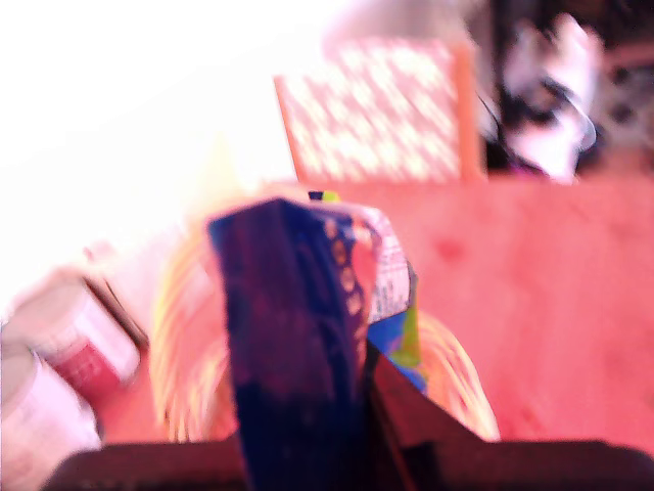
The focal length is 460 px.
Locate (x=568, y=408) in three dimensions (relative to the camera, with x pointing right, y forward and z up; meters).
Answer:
(0.189, 0.374, -0.126)

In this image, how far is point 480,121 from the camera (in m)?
0.627

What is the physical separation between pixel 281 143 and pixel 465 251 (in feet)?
1.312

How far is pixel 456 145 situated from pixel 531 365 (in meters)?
0.335

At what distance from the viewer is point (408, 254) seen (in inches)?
22.55

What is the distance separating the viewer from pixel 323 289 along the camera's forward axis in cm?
7.2

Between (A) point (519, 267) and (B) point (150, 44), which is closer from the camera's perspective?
(A) point (519, 267)

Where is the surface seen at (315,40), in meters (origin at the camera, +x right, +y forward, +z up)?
(-0.038, 0.928, 0.421)

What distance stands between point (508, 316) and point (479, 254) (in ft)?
0.325

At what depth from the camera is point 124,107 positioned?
23.66 inches

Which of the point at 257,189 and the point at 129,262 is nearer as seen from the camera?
the point at 129,262

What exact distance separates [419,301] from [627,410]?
0.211m

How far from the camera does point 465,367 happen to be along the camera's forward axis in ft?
0.953

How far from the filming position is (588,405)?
1.216 feet

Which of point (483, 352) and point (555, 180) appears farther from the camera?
point (555, 180)

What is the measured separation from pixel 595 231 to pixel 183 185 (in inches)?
21.82

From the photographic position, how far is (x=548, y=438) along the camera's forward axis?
1.183 feet

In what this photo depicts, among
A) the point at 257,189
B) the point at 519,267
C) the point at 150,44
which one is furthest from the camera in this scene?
the point at 257,189

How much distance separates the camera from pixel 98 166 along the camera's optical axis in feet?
1.914

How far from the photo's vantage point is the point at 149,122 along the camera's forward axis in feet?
2.083

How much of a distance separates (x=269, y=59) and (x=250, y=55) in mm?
48

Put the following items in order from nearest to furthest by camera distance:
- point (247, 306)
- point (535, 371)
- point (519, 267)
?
1. point (247, 306)
2. point (535, 371)
3. point (519, 267)

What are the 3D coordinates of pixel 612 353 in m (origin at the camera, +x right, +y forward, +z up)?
(0.239, 0.398, -0.088)
